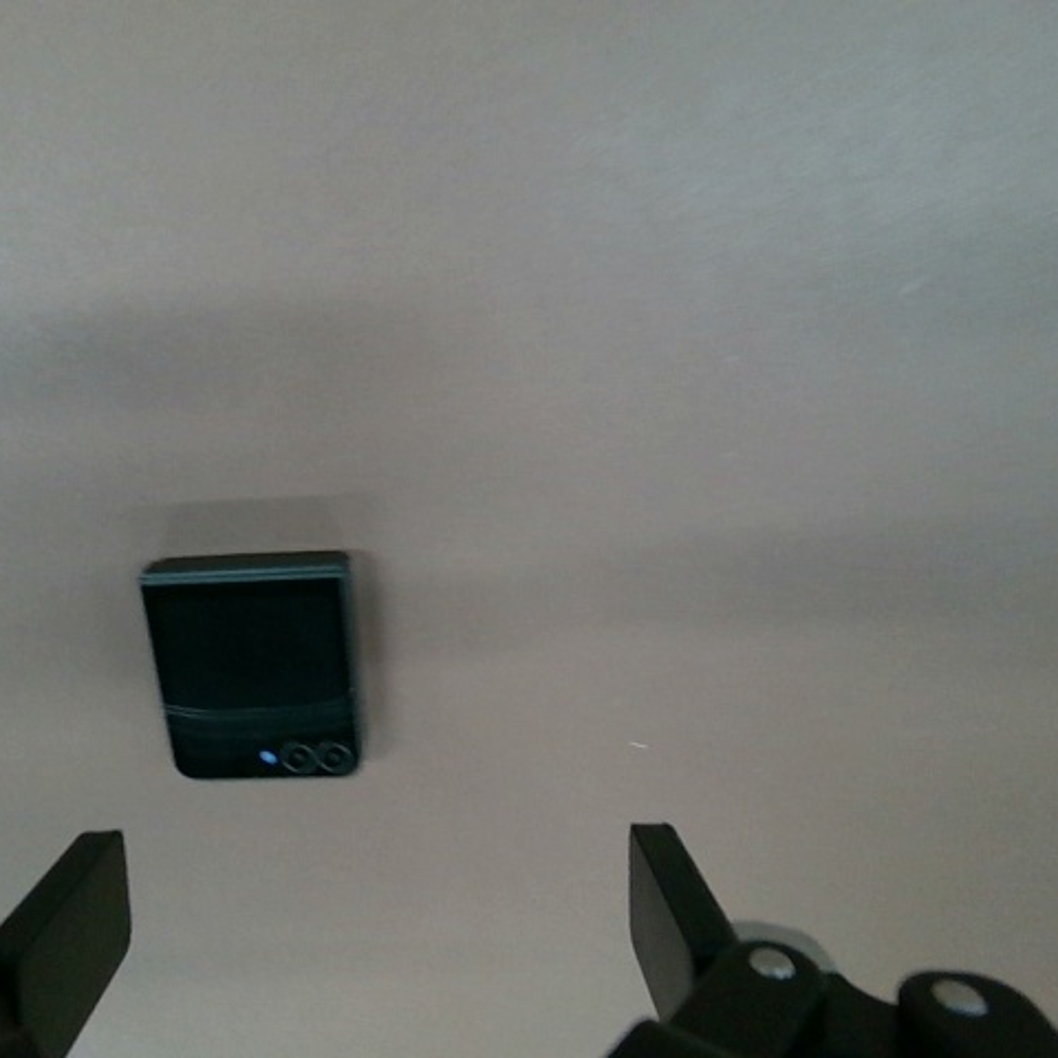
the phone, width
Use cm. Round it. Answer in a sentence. The phone has a width of 7 cm.
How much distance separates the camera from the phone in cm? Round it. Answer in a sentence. The phone appears at a camera distance of 30 cm.
